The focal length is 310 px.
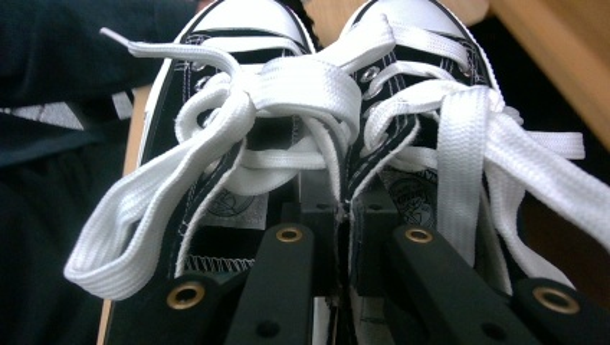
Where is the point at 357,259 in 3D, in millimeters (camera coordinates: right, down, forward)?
(13, 22, 78)

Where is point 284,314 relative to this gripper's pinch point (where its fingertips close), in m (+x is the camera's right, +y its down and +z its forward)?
(-0.012, 0.016, -0.063)

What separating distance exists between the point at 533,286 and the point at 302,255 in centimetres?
4.3

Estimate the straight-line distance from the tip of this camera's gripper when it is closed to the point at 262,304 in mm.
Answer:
65

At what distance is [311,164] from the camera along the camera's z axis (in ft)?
0.318

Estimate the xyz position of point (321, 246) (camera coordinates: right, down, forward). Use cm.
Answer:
(0.4, 1.8, 7.7)

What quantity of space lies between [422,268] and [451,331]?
0.044 ft

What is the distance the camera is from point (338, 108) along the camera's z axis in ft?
0.274

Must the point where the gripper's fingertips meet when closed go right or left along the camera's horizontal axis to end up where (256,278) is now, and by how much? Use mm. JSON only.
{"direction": "left", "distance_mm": 18}

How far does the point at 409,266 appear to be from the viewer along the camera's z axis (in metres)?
0.061

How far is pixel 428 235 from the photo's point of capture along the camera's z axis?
0.071m

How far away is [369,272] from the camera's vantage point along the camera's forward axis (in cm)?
7.6

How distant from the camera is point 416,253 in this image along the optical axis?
64 millimetres

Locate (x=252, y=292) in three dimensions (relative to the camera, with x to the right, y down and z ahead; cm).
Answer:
(-0.9, 2.1, 5.4)

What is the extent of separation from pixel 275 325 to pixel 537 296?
0.149 feet

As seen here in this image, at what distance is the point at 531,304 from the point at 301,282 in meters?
0.039

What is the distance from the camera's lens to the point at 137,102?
400 mm

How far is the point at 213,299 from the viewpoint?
0.179ft

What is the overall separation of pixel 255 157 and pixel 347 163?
0.094 ft

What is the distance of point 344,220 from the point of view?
85 mm
